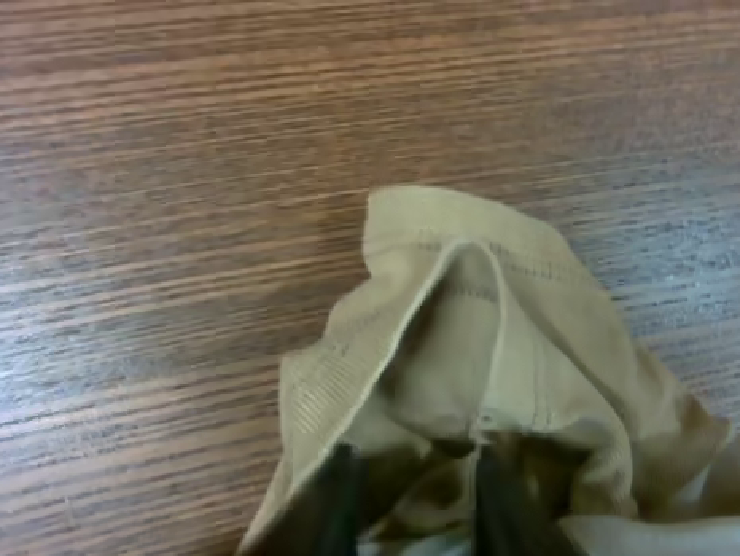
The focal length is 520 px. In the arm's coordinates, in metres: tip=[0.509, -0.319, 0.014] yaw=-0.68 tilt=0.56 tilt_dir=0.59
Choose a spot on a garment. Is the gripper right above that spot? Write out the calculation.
Garment: pixel (503, 341)
Going straight down, the gripper lands at: (416, 469)
Error right in the image ≈ 0.015 m
Error up in the image ≈ 0.024 m
Image right, in the arm's axes = (cos(yaw), sin(yaw)) = (cos(-0.68), sin(-0.68)) = (0.778, -0.629)
Image up, in the arm's axes = (-sin(yaw), cos(yaw)) = (0.629, 0.778)
Move = error right × image right + error up × image up = 0.015 × (0.778, -0.629) + 0.024 × (0.629, 0.778) = (0.027, 0.009) m
Goal = tip + move = (0.509, -0.319) + (0.027, 0.009) = (0.536, -0.310) m
Length of the move = √(0.027² + 0.009²) = 0.028 m
Lined up (within 0.02 m)? 0.028 ≥ 0.02, so no
